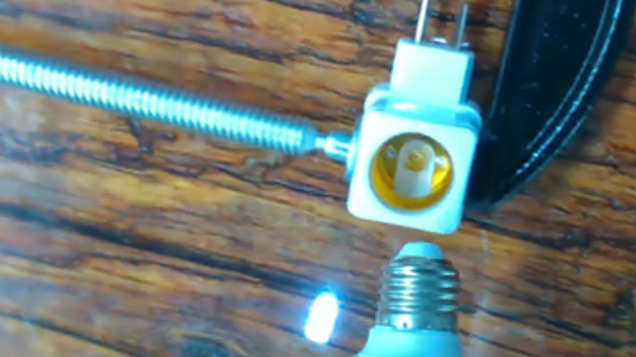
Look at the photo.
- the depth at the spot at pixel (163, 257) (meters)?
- About 0.349 m.
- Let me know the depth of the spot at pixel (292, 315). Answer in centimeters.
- About 34.8 cm.
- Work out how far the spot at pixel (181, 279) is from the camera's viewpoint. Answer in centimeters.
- About 35.1 cm.
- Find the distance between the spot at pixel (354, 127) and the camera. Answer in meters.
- About 0.291 m.
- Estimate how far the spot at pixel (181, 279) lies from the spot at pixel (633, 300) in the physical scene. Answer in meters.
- About 0.188 m.
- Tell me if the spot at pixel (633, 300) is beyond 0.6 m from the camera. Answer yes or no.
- No.
